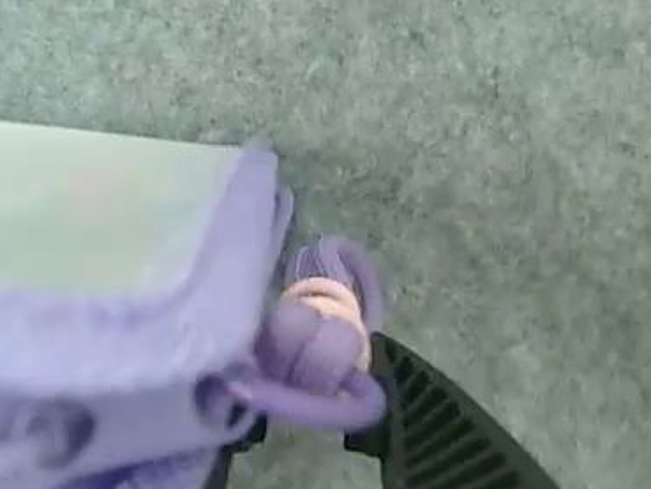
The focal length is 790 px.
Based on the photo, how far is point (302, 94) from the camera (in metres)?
0.256

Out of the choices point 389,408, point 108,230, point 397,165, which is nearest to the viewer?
point 389,408

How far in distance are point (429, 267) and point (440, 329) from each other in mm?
20

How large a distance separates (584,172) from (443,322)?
68 mm

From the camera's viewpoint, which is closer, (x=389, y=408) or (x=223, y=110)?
(x=389, y=408)

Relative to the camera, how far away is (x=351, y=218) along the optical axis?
255 mm

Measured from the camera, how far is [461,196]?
256 millimetres

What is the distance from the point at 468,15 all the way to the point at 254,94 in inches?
2.95

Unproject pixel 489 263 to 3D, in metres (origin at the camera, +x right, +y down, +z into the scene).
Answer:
(0.053, 0.006, 0.256)

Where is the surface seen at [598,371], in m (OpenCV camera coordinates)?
(0.089, 0.041, 0.256)

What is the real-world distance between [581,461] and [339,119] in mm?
135

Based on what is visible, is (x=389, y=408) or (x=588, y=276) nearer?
(x=389, y=408)

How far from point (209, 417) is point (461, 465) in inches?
1.35

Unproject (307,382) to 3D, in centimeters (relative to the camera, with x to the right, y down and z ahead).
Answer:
(-0.3, 2.1, 12.4)

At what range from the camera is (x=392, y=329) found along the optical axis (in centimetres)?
25.3

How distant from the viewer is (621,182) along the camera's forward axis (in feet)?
0.849

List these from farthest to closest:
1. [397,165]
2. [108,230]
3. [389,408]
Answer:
[397,165]
[108,230]
[389,408]

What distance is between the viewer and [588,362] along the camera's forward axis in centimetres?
25.6

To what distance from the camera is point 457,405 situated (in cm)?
11.4

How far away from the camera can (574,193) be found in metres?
0.258

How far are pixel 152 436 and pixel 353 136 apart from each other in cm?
16.6

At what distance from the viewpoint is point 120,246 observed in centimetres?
22.9

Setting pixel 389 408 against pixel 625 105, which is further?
pixel 625 105
